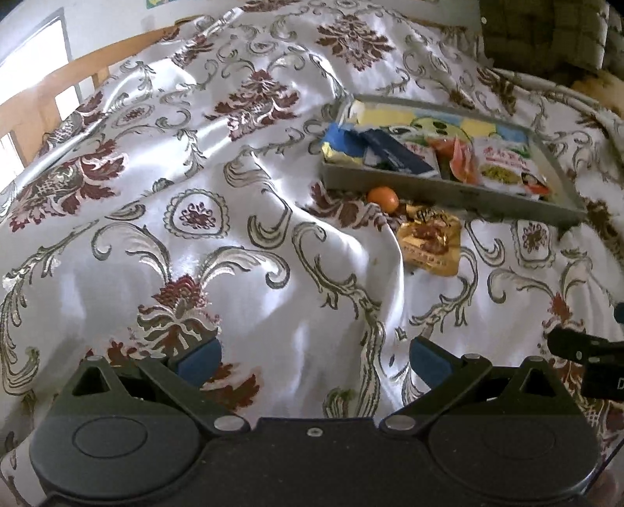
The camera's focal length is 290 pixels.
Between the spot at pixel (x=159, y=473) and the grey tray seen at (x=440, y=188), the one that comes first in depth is the spot at pixel (x=159, y=473).
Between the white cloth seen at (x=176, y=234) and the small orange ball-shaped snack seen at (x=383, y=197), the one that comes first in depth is the white cloth.
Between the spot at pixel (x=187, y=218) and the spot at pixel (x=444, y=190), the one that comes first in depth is the spot at pixel (x=187, y=218).
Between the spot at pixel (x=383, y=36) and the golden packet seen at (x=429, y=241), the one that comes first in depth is the golden packet seen at (x=429, y=241).
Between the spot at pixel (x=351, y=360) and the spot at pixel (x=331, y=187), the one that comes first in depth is the spot at pixel (x=351, y=360).
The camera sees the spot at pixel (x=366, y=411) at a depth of 17.0 cm.
